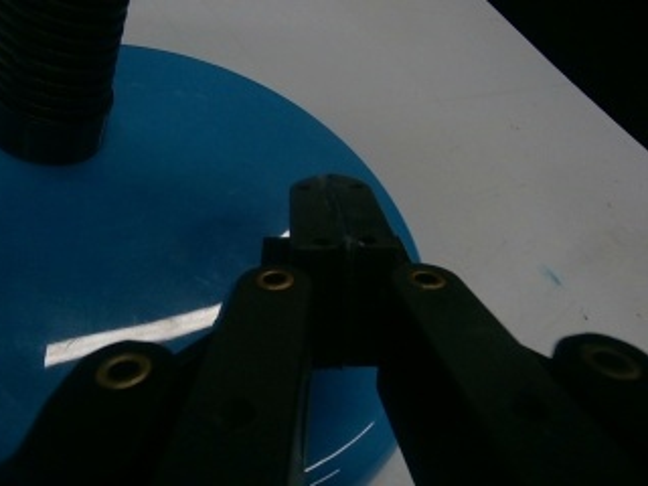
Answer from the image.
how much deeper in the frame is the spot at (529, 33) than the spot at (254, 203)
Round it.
37 centimetres
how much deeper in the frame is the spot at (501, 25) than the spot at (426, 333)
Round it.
40 centimetres
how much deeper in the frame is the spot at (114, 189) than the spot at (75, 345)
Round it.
2 centimetres
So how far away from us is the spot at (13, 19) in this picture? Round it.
7 centimetres
